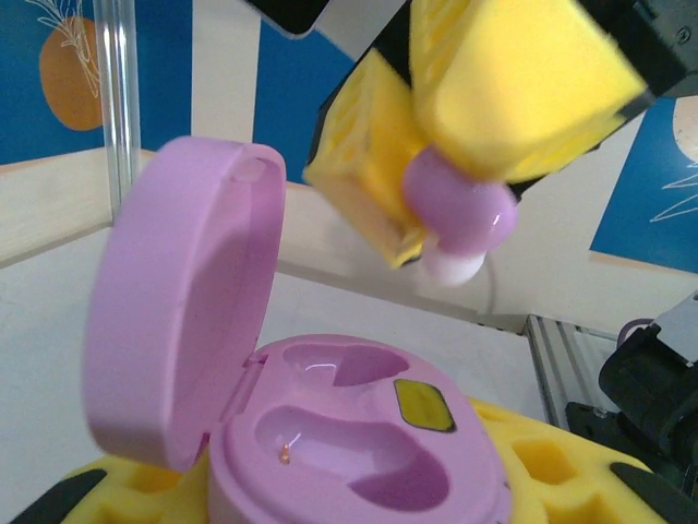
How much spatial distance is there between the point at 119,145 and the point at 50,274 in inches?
10.55

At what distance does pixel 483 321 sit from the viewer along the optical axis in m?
0.71

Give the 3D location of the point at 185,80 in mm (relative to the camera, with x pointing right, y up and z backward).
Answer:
(-265, 289, -687)

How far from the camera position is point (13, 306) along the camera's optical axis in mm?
497

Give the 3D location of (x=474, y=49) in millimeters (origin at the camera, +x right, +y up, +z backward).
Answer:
(19, 32, -66)

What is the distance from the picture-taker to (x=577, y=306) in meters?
0.67

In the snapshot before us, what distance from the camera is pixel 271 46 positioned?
2.093ft

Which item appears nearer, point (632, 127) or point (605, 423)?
point (605, 423)

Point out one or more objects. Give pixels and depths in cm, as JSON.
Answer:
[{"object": "open purple case", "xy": [360, 437], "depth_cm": 6.6}]

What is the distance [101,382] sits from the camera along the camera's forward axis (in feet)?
0.19

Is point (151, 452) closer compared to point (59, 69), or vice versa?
point (151, 452)

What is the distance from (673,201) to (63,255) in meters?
0.86

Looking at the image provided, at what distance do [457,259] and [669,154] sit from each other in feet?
2.11

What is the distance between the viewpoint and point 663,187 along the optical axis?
1.883ft

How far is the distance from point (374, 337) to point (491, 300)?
0.24 m

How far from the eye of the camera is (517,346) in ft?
1.94

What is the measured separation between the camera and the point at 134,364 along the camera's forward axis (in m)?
0.06
